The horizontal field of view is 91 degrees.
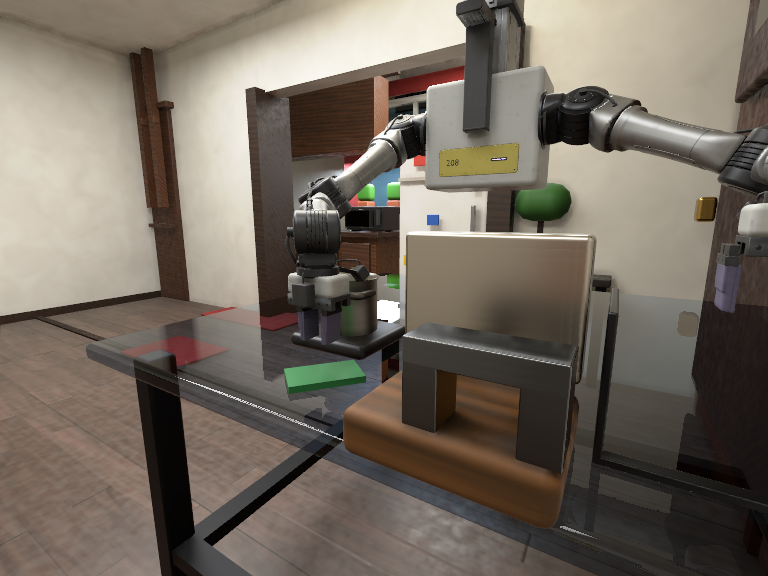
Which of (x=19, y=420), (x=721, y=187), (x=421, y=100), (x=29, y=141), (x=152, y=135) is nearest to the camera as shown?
(x=721, y=187)

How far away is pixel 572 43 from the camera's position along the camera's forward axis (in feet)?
7.626

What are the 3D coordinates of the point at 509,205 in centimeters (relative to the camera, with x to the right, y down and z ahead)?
(84.8, -55.7, 255.5)

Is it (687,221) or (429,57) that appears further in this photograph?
(429,57)

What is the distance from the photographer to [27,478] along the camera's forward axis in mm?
1594

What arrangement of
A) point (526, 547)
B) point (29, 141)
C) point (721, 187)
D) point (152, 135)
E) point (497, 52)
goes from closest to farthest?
point (497, 52)
point (526, 547)
point (721, 187)
point (29, 141)
point (152, 135)

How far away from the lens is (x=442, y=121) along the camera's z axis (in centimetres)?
101.3

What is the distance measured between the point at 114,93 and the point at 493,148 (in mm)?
5388

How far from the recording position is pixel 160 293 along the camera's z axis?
5.212 meters

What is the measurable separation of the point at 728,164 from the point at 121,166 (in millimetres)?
5705

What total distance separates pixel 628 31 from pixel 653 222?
43.53 inches

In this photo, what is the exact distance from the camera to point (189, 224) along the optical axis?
4700 millimetres

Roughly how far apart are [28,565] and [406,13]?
3.605m

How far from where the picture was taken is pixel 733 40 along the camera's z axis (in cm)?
195.8

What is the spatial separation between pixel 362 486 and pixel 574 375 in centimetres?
143.0

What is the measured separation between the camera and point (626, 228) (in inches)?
91.72

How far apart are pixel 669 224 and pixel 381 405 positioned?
2.488 m

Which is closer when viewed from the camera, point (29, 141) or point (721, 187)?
point (721, 187)

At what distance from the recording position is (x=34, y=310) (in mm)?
4097

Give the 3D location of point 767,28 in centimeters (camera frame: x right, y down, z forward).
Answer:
(150.1, -101.6, 148.0)

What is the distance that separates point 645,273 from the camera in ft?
7.596

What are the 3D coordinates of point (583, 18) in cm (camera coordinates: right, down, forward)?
(120.0, -162.1, 227.6)

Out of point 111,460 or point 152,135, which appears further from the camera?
point 152,135
